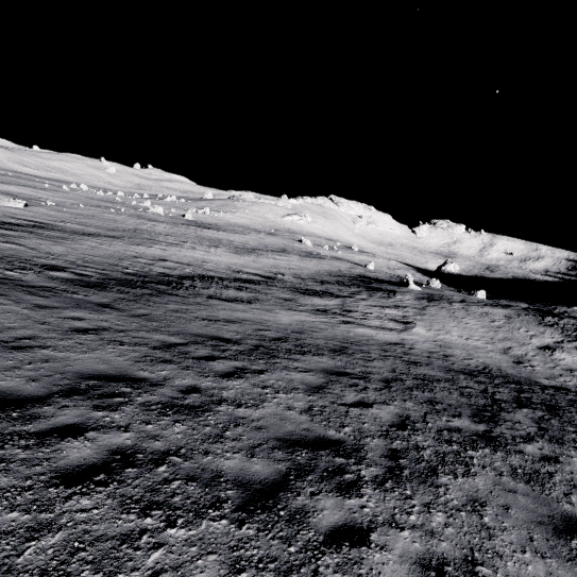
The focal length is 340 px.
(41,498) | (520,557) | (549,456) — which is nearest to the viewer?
(41,498)

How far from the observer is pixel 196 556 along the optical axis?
334 cm

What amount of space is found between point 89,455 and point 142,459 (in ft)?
2.15

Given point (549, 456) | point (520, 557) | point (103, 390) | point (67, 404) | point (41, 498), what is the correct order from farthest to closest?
1. point (549, 456)
2. point (103, 390)
3. point (67, 404)
4. point (520, 557)
5. point (41, 498)

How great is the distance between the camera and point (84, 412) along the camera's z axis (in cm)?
545

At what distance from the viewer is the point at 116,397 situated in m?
6.08

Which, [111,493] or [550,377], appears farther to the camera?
[550,377]

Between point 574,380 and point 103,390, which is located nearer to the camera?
point 103,390

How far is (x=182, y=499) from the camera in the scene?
13.2ft

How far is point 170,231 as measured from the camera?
143 ft

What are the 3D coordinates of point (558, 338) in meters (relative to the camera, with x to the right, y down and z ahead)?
(17.22, 3.22, 20.69)

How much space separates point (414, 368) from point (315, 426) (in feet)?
22.8

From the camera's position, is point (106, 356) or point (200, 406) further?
point (106, 356)

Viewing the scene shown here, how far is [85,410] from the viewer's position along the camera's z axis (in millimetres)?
5510

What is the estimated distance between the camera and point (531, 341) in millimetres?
19804

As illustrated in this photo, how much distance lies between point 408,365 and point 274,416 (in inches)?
294

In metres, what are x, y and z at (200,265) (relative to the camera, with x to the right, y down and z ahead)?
(-6.58, -1.68, 26.13)

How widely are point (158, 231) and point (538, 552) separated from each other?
139 feet

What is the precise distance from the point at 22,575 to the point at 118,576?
75 cm

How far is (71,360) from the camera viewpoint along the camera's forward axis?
722 cm

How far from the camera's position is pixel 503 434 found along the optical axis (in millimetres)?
7792

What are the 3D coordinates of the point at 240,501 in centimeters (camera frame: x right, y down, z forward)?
(-59, 267, 418)

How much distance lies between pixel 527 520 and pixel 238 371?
20.5 ft
